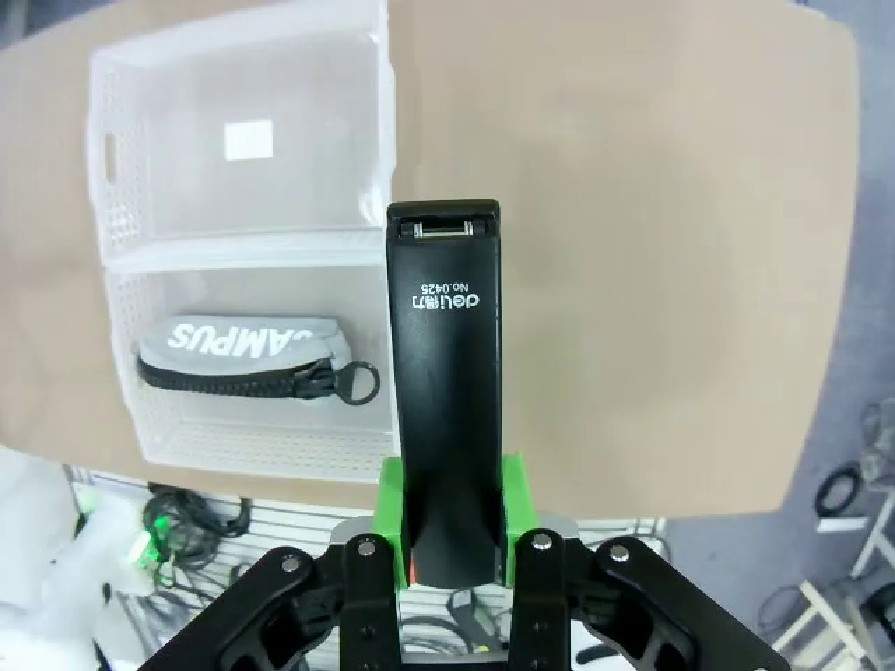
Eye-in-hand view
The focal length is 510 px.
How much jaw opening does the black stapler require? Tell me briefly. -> 1.1 in or so.
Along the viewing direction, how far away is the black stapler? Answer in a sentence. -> I'd estimate 5.2 in.
